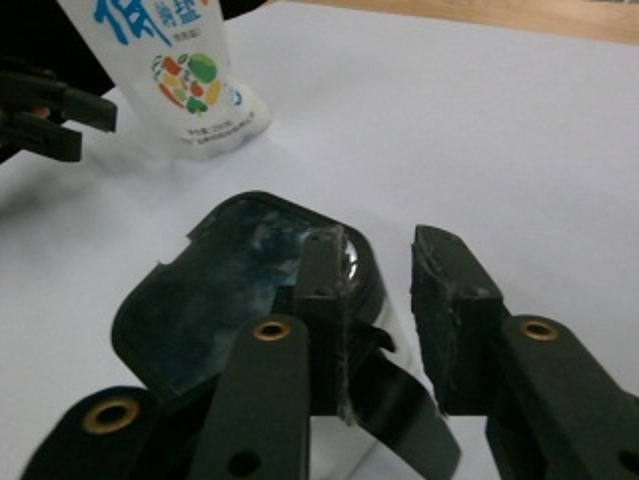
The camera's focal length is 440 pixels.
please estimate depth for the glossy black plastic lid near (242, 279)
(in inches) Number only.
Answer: 5.6
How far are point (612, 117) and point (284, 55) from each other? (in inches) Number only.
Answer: 11.6
